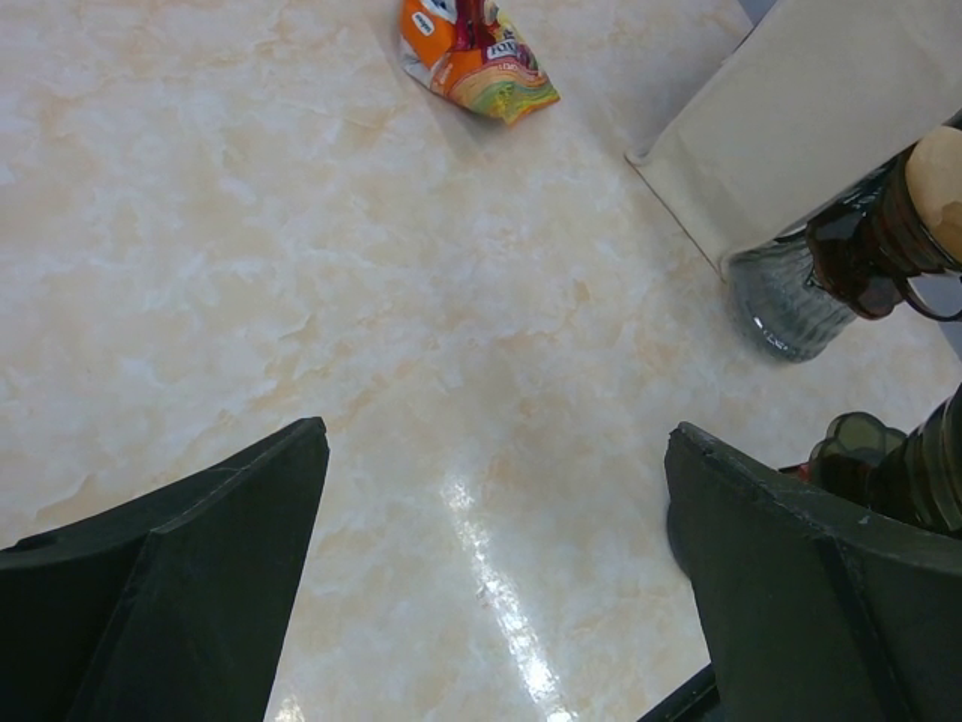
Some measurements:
1. How far left/right must the TCP travel to sit in line with the snack packet in cm?
Estimate: 2.5 cm to the left.
2. Along the approach axis, how far is the snack packet ahead of the jaws in cm?
Close to 38.3 cm.
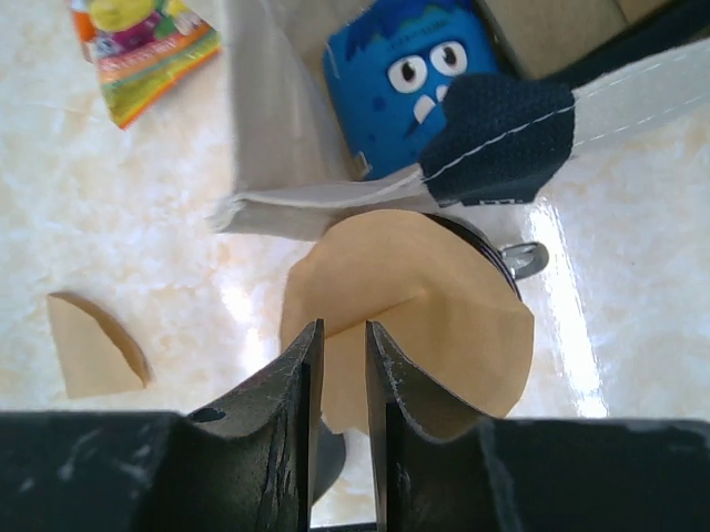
3. How far left/right must the TCP travel to sit in line with the brown paper coffee filter at [391, 268] in cm?
Estimate: 2.0 cm to the right.
4. Along the approach axis, how far is the brown paper coffee filter at [391, 268] ahead of the jaws in cm?
Close to 4.2 cm.
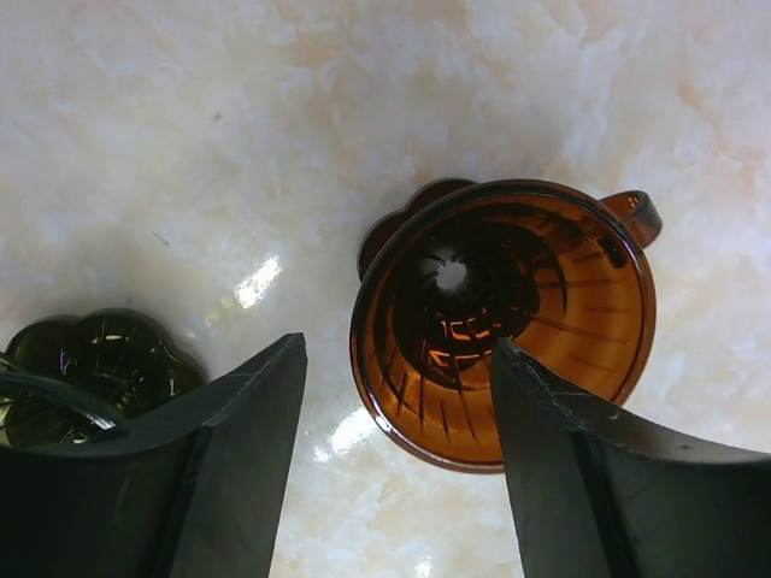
5. How far left/right must the TCP travel to sit in line with the small handle at [633, 207] in cm?
Estimate: 8.3 cm to the right.
6. Along the approach axis, how far is the small handle at [633, 207] ahead of the jaws in cm?
Close to 4.7 cm.
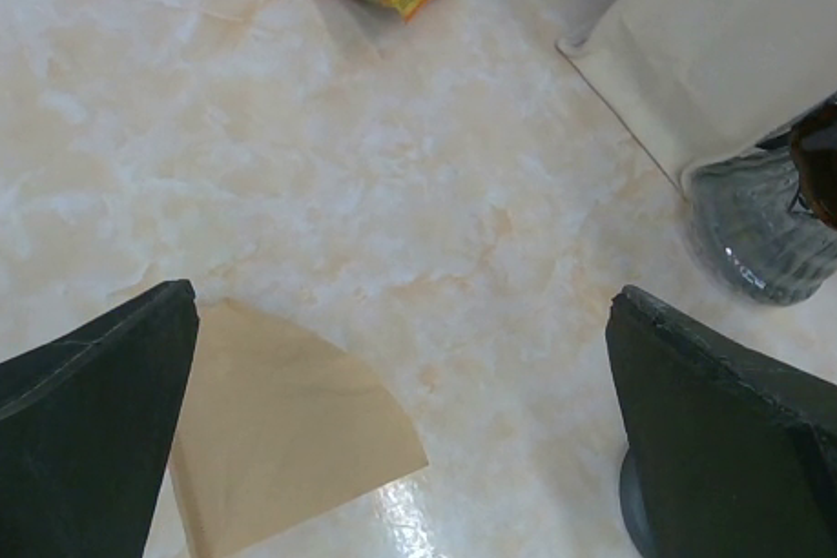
7. How far left/right must the TCP travel to sit in line with the brown paper filter at [292, 429] in cm?
Estimate: 4.8 cm to the left.
8. Along the approach axis, how far is the brown paper filter at [292, 429] ahead of the jaws in cm?
Close to 5.5 cm.
